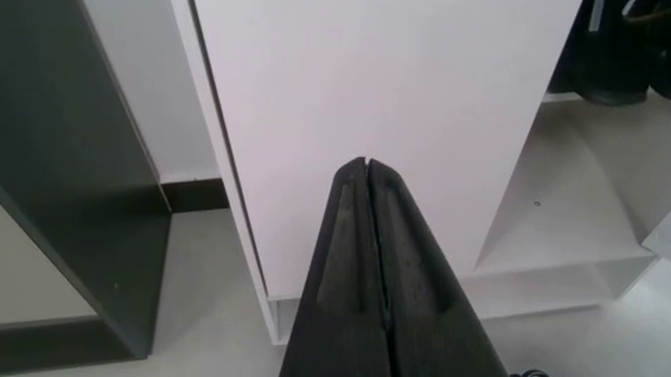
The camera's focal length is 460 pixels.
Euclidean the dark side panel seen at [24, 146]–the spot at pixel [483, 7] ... 34 centimeters
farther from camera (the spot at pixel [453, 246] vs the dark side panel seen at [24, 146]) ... the spot at pixel [453, 246]
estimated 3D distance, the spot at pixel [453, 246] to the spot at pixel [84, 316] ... 38 centimeters
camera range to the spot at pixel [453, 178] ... 36 centimeters
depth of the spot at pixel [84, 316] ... 45 centimeters
